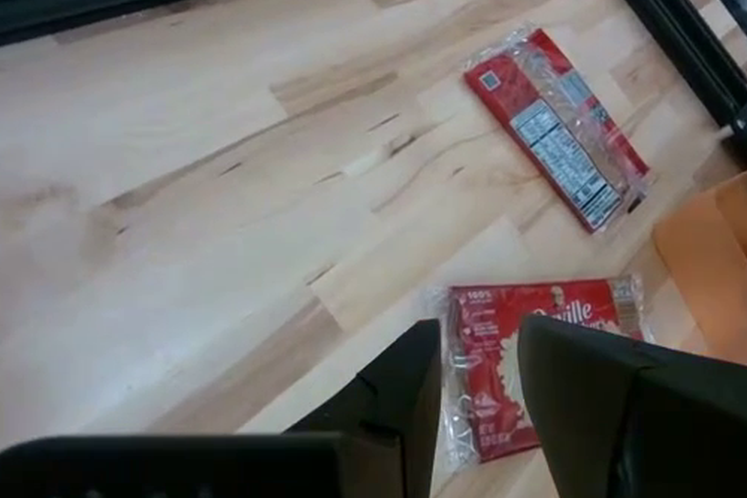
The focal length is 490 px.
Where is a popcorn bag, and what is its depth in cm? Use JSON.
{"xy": [523, 78], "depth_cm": 38.8}
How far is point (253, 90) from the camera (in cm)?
30.2
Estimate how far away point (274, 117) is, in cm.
30.3
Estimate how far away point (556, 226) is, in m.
0.380
